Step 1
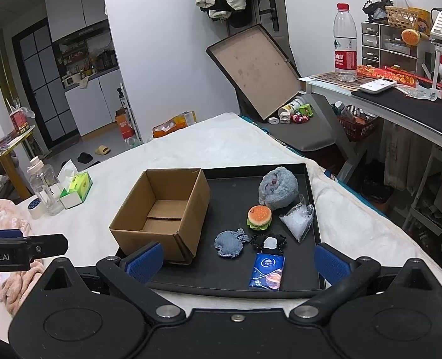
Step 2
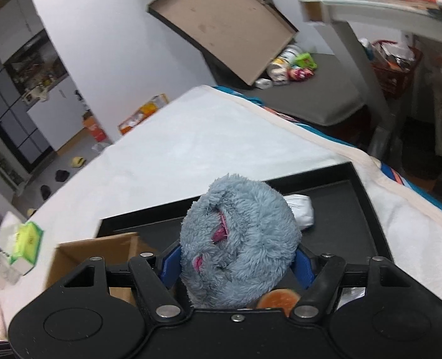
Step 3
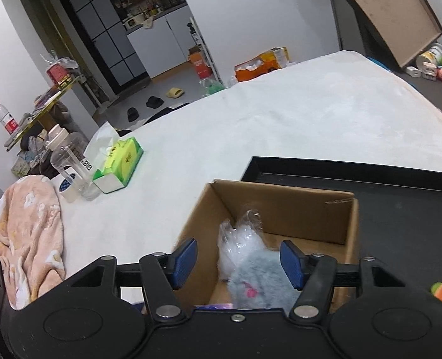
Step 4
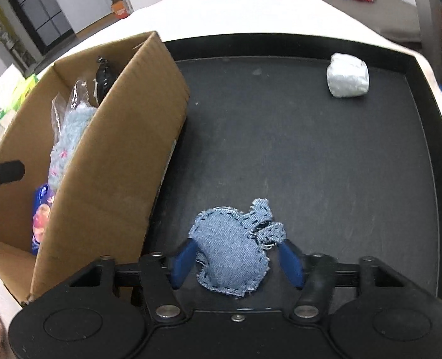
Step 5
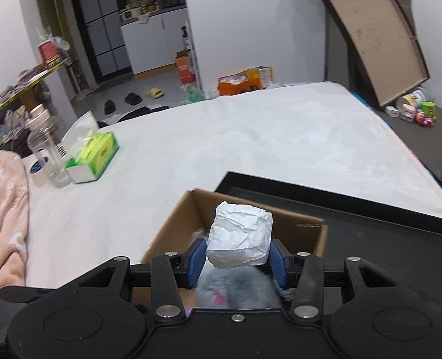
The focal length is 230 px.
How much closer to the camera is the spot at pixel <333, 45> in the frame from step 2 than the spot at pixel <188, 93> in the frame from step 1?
1.55 m.
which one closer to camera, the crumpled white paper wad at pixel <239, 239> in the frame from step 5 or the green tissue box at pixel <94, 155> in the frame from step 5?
The crumpled white paper wad.
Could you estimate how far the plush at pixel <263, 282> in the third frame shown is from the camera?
Approx. 0.19 m.
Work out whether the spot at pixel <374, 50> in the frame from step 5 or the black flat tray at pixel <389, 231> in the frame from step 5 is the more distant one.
The spot at pixel <374, 50> in the frame from step 5.
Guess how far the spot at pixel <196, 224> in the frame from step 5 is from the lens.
Approx. 0.28 m.
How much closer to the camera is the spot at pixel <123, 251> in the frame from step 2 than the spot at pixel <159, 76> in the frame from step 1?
1.46 m.
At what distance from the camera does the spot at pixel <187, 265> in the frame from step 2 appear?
Approx. 0.11 m.
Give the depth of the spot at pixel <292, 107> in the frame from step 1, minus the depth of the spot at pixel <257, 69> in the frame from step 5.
-0.40 m.
